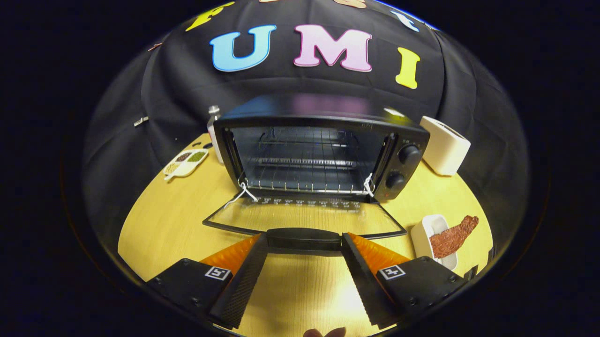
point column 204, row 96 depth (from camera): 545 millimetres.
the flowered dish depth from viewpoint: No flowered dish visible.
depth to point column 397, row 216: 267 millimetres.
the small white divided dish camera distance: 394 millimetres.
